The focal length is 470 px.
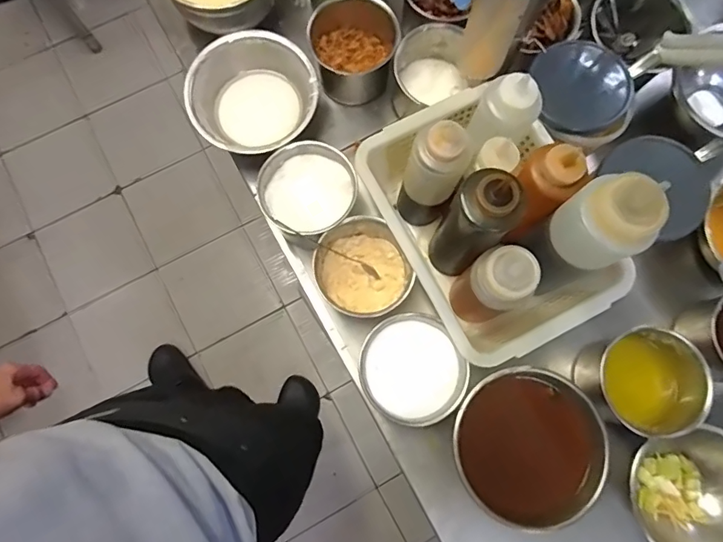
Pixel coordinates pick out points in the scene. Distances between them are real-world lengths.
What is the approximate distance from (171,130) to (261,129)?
3.293ft

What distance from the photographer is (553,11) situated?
2.093 feet

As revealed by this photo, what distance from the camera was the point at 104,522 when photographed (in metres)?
0.318

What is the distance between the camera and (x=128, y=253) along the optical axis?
1525 mm

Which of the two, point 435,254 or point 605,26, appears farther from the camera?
point 605,26

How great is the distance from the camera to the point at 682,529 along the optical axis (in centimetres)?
54.7

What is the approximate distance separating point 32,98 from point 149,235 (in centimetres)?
70.5

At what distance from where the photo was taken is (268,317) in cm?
147.6

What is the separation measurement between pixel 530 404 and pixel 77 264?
149.1 centimetres

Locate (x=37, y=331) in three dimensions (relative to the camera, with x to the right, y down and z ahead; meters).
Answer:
(-1.017, 0.189, 1.462)

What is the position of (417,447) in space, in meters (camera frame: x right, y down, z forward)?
(0.071, 0.226, 0.597)

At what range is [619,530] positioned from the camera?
57.8 cm

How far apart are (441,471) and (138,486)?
1.178 ft

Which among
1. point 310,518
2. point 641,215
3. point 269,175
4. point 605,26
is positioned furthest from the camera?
point 310,518

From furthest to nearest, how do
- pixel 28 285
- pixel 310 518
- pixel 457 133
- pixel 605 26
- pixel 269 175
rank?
pixel 28 285
pixel 310 518
pixel 605 26
pixel 269 175
pixel 457 133

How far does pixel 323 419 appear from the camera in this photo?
55.59 inches

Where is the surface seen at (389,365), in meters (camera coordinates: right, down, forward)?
(0.033, 0.110, 0.544)

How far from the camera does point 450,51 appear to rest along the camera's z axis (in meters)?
0.646

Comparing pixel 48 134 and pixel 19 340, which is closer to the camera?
pixel 19 340

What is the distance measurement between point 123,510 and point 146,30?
5.810ft

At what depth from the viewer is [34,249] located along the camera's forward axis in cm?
155.2

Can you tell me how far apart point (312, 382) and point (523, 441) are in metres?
0.942

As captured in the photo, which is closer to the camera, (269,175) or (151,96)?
(269,175)
